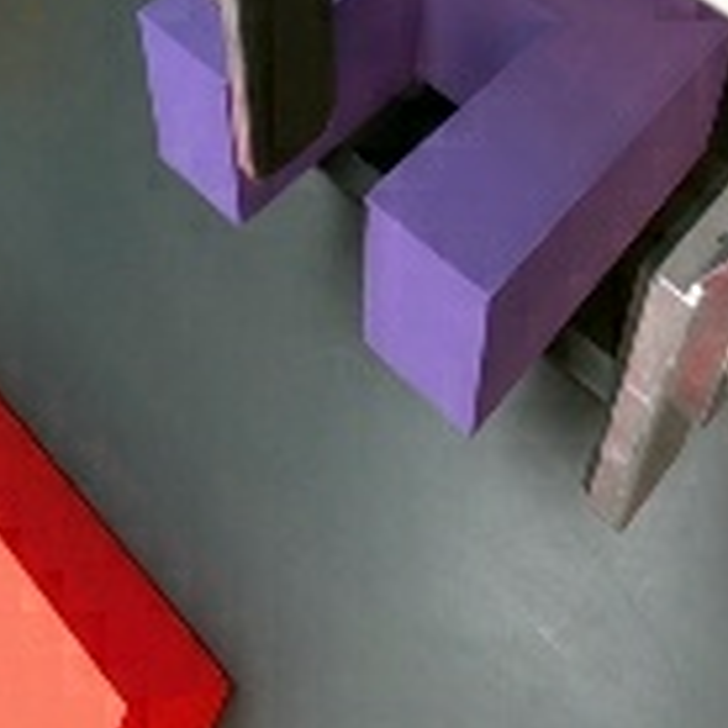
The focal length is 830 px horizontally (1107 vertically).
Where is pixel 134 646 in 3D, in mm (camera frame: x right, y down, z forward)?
(-68, 63, 244)

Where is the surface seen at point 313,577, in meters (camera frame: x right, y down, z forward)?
(-0.016, 0.051, 0.259)

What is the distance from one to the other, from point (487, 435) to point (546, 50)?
87 millimetres

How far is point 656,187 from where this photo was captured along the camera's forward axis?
0.19 m

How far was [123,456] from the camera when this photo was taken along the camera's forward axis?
29.8 centimetres

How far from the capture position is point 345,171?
0.707 ft

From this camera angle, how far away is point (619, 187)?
17.6cm

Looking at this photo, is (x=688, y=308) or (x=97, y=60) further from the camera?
(x=97, y=60)

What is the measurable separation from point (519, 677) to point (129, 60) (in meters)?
0.22

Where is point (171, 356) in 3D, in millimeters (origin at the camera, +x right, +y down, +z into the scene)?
(-68, -2, 294)

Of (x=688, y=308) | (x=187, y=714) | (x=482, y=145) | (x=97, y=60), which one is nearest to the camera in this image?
(x=688, y=308)

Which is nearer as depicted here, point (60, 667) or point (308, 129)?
point (308, 129)

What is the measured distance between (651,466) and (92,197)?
0.25 m

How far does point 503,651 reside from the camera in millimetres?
231

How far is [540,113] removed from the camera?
0.573 feet

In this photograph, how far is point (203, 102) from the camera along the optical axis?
0.19m

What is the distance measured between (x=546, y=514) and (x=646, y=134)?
0.09 m

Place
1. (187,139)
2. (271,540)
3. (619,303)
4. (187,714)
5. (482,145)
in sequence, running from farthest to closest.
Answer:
(271,540) > (187,714) > (619,303) > (187,139) > (482,145)

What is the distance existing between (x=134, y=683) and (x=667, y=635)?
0.15 meters

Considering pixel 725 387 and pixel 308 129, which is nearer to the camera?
pixel 725 387

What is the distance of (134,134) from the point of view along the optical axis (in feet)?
1.03

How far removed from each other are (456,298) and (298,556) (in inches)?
5.01

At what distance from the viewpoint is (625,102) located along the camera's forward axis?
0.18 meters
